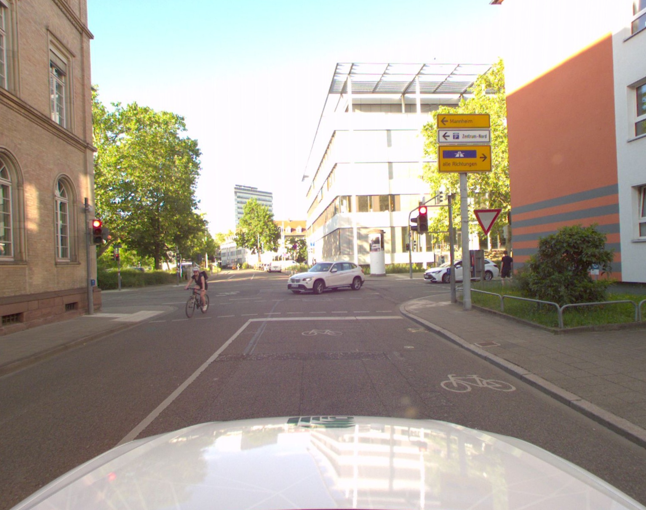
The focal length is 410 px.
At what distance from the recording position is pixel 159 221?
44.4 meters

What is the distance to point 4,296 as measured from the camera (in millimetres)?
9808

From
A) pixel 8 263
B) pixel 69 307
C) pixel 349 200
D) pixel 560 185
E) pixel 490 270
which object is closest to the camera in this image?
pixel 8 263

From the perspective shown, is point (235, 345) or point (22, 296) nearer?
point (235, 345)

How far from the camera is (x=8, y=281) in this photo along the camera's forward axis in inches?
396

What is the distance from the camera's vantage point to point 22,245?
10652 millimetres

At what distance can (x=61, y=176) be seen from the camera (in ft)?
42.1

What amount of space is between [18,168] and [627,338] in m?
14.0

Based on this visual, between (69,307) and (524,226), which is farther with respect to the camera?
(524,226)

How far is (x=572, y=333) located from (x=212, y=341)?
6.94 metres

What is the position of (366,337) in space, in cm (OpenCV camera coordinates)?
(90, 168, 845)

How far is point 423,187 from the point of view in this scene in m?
44.4

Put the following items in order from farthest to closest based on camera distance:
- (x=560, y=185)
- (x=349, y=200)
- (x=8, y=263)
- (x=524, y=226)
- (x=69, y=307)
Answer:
(x=349, y=200) > (x=524, y=226) > (x=560, y=185) > (x=69, y=307) > (x=8, y=263)

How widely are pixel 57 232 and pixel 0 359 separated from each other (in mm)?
6859

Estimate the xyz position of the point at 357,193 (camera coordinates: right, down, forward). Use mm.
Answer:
(4018, -6974, 47504)

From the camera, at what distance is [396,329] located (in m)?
9.34

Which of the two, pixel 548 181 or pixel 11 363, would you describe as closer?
pixel 11 363

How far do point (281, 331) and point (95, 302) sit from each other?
8960 mm

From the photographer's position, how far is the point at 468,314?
10661 millimetres

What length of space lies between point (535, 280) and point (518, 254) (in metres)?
8.24

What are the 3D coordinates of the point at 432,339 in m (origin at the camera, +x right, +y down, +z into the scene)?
(2.18, 1.67, 8.18)

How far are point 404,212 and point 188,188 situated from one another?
80.0 feet

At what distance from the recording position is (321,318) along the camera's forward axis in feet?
36.5
